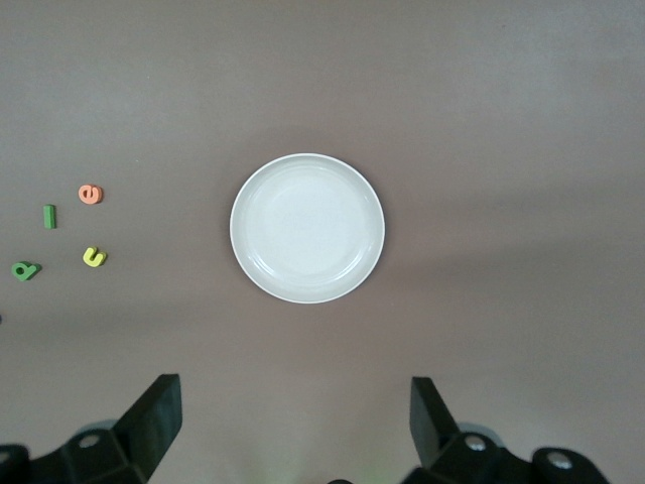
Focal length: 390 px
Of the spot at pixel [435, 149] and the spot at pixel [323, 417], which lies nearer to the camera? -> The spot at pixel [435, 149]
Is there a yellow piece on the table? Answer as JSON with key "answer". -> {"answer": "yes"}
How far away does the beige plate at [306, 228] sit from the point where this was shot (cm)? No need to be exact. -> 52 cm
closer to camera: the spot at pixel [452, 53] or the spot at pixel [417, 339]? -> The spot at pixel [452, 53]
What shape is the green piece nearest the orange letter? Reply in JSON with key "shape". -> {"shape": "rectangle"}
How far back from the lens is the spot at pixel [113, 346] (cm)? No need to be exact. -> 57 cm
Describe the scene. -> A white plate sits empty on a plain greyish-brown surface. Small colourful letter-like pieces in orange, green and yellow lie to its left. Two black gripper parts reach in from the bottom of the view.
